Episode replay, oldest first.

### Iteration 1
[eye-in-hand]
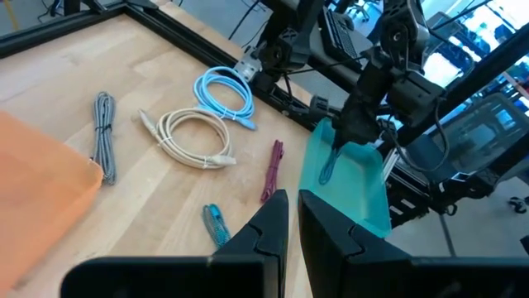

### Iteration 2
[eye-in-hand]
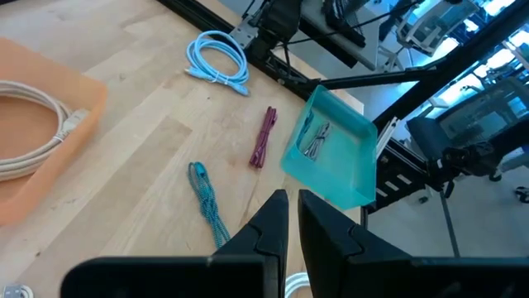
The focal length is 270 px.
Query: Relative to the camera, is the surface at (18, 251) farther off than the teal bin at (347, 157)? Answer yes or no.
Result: no
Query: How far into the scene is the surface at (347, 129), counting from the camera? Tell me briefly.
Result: The surface at (347, 129) sits about 27.5 inches away.
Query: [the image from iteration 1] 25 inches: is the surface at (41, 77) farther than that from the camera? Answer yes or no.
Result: no
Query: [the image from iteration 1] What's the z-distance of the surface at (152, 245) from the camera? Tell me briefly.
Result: 13.8 inches from the camera.
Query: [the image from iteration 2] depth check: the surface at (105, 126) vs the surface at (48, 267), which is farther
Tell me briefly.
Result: The surface at (105, 126) lies farther out.
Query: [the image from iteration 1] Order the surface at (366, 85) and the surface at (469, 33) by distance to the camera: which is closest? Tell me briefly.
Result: The surface at (366, 85) is closer to the camera.
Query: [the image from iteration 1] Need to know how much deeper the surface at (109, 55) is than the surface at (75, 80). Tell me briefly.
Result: Around 2.8 inches, I think.
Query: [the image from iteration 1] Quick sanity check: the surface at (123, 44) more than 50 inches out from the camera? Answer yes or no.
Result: no
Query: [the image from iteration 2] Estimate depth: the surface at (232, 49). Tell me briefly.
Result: It's 24.9 inches away.
